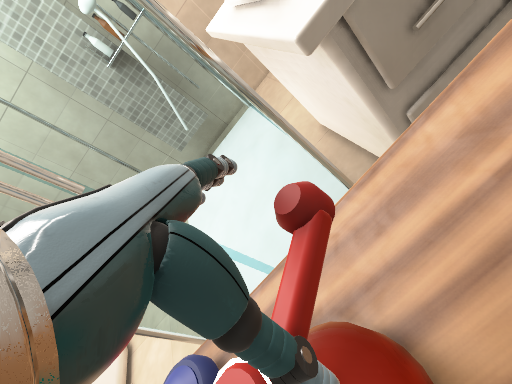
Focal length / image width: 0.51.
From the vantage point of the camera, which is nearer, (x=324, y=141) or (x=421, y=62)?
(x=421, y=62)

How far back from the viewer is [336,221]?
1.007 feet

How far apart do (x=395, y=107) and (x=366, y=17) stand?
276 millimetres

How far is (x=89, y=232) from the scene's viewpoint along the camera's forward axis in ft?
0.203

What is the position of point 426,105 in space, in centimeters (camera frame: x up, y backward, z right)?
(24.5, -76.3, 48.3)

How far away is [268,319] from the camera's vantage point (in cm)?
9.6

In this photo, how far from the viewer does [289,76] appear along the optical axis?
1.150 meters

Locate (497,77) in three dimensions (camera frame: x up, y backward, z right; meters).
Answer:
(0.107, -0.251, 0.225)

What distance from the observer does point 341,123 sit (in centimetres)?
119.2

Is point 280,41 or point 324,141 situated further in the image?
point 324,141

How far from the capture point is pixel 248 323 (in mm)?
86

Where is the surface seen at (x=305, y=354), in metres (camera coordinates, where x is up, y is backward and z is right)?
(-0.059, -0.098, 0.018)

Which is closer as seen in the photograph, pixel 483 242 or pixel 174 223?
pixel 174 223

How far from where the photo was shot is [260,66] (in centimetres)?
254.7

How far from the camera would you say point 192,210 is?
10.3cm

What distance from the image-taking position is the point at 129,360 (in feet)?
6.648

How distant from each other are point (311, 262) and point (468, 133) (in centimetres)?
21.1

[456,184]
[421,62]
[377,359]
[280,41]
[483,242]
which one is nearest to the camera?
[377,359]

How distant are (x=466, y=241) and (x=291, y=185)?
153 mm

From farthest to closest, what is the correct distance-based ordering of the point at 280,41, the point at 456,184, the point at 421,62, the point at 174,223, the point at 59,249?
the point at 421,62 > the point at 280,41 > the point at 456,184 > the point at 174,223 > the point at 59,249

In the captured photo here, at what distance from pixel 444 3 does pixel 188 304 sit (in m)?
0.853

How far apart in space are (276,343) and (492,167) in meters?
0.239

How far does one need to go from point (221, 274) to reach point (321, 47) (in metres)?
0.685
